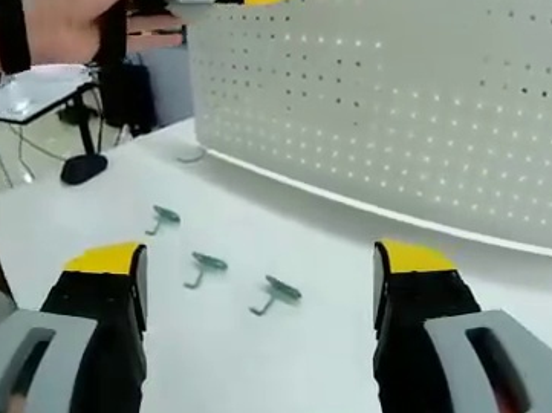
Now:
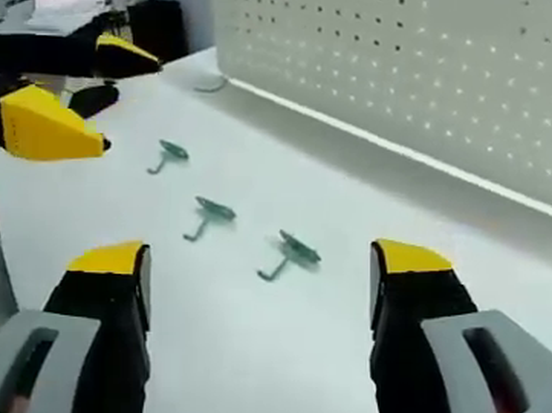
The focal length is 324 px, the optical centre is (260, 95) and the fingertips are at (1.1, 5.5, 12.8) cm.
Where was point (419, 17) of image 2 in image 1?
[376, 77]
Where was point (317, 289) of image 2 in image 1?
[301, 320]
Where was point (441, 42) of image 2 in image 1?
[395, 101]
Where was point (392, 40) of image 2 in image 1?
[352, 99]
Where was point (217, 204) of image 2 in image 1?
[211, 257]
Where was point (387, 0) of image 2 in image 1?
[348, 72]
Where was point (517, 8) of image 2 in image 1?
[468, 83]
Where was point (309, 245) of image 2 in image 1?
[291, 285]
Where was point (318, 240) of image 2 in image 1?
[299, 282]
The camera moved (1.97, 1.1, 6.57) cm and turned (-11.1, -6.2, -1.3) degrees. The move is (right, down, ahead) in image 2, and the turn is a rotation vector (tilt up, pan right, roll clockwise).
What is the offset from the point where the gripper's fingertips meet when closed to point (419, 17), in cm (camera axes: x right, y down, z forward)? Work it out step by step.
Match in image 1: (376, 77)
Lens distortion: too large to triangulate
Depth: about 28.8 cm
Right of the camera: about 15.9 cm
Down from the camera: about -7.8 cm
From the fingertips = (right, down, depth) - fingertips = (15.9, -7.8, 28.8) - (1.1, 5.5, 12.8) = (14.8, -13.3, 16.0) cm
Between the fingers? no
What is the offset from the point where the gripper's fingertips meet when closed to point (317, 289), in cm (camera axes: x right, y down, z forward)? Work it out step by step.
Match in image 1: (301, 320)
Lens distortion: too large to triangulate
Depth: about 21.9 cm
Right of the camera: about 4.5 cm
Down from the camera: about 15.3 cm
From the fingertips = (right, down, depth) - fingertips = (4.5, 15.3, 21.9) - (1.1, 5.5, 12.8) = (3.4, 9.8, 9.1) cm
Between the fingers? no
